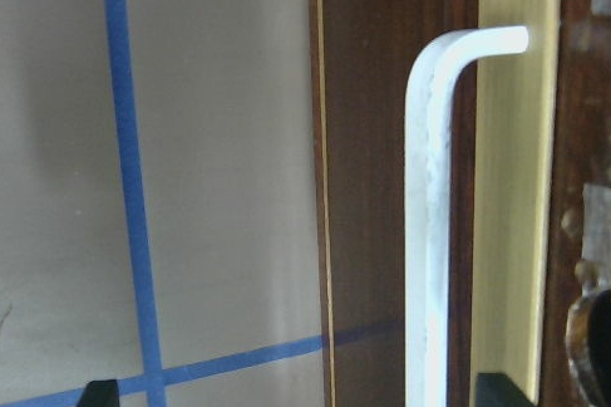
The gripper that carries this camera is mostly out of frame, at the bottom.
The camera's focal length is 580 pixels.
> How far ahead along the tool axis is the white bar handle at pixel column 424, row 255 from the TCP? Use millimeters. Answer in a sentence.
Projected onto the approach axis, the distance from the fingertips to the white bar handle at pixel column 424, row 255 comes to 19 mm.
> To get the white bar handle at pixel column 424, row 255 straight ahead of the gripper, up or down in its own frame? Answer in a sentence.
In the gripper's own frame, the vertical direction toward the white bar handle at pixel column 424, row 255 is up.
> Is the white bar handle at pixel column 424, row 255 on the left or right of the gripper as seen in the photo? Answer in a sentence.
Horizontally, the white bar handle at pixel column 424, row 255 is offset from the gripper to the right.
